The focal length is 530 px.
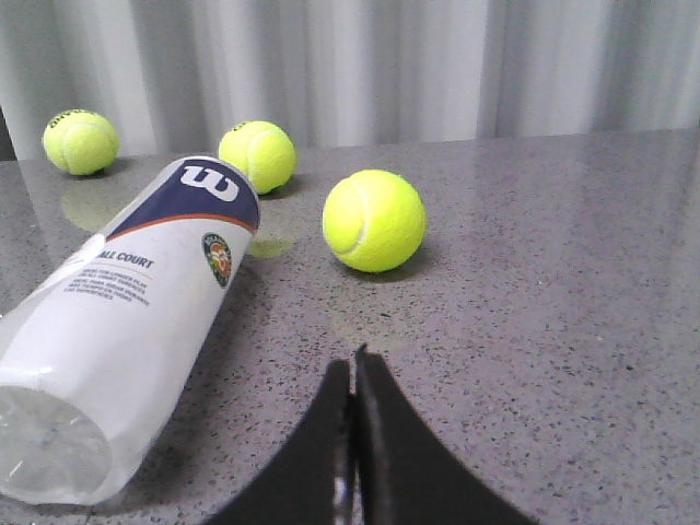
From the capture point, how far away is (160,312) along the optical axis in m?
0.214

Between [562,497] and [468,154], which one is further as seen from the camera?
[468,154]

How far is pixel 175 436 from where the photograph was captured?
22.7cm

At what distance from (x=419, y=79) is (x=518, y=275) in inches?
14.09

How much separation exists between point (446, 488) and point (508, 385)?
190mm

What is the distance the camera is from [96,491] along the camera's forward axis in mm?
190

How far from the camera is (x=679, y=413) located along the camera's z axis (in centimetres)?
22.7

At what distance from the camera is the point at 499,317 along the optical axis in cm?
29.4

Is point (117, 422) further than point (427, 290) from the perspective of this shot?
No

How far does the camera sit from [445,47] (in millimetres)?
598

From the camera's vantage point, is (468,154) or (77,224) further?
(468,154)

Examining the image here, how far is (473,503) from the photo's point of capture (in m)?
0.065

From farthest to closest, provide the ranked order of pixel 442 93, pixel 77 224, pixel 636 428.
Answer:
pixel 442 93 > pixel 77 224 > pixel 636 428

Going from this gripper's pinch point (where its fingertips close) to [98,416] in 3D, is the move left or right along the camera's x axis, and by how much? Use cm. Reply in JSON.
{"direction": "left", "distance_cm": 8.4}

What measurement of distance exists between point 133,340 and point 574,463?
6.76 inches

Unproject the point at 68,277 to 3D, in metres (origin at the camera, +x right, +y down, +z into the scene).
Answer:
(-0.112, 0.010, 0.211)

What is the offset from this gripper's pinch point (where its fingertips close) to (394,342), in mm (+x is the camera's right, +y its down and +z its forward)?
(20, 16, 159)

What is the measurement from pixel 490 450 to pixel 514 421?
0.78 inches

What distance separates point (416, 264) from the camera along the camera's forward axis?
0.353 metres

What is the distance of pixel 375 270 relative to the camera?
1.085ft

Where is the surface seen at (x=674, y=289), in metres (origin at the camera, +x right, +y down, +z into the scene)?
(0.186, 0.022, 0.315)

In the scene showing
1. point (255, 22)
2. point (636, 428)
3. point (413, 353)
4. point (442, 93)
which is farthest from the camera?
point (442, 93)

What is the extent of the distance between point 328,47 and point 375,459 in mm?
580

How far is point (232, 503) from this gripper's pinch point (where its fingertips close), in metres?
0.053

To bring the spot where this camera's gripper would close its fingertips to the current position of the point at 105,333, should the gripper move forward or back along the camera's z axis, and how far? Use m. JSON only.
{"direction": "forward", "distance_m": 0.073}

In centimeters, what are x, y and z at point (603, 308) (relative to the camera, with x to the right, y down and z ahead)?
(13.8, 3.2, 30.0)

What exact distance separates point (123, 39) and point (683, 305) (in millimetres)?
563
